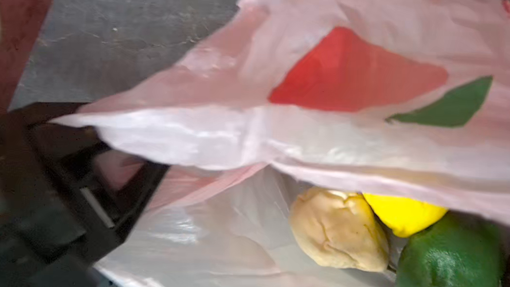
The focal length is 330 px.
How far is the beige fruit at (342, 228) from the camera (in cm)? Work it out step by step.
Real size ≈ 7.6 cm
Opposite edges: (290, 223), (384, 233)
Apparent size = √((384 − 290)² + (233 − 223)²) = 95 px
Depth = focal length × real size ÷ apparent size = 330 × 7.6 ÷ 95 = 26.4 cm
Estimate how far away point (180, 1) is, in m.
0.415
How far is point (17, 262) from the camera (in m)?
0.111
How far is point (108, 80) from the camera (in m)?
0.448
